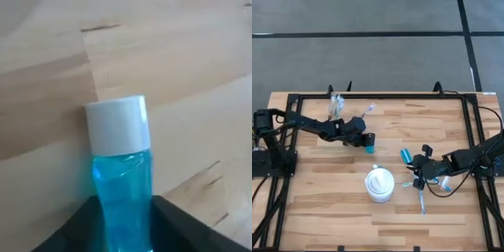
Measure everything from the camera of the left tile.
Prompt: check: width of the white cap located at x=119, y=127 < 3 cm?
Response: Yes.

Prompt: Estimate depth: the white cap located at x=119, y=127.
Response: 0.080 m.

